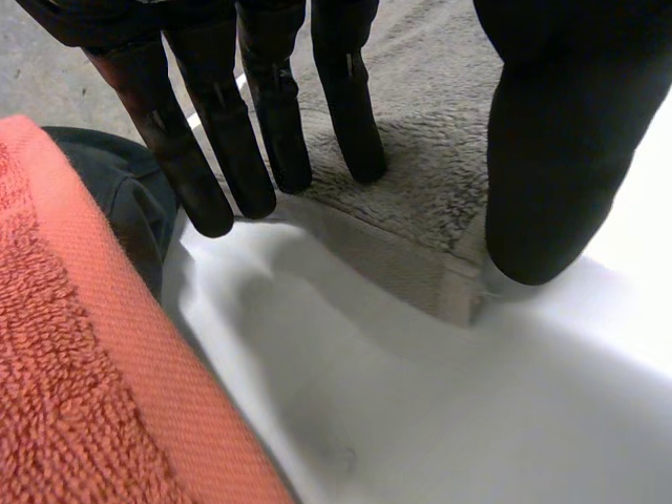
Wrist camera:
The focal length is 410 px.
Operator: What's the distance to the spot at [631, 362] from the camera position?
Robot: 8.3 cm
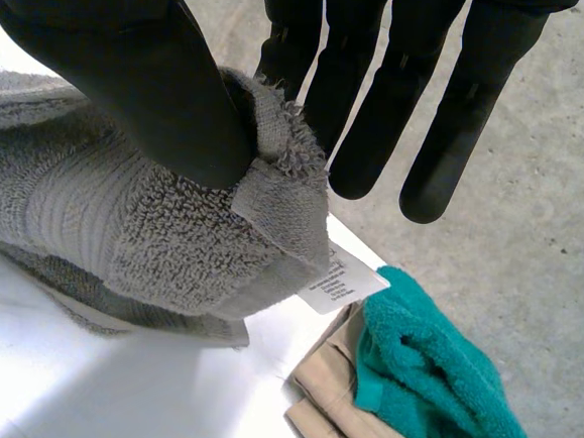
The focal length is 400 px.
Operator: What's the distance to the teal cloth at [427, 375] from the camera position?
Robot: 27.6 cm
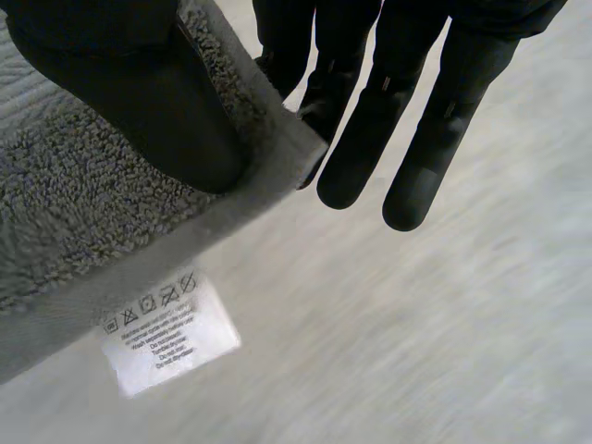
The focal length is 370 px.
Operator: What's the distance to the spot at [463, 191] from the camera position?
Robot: 57.6 cm
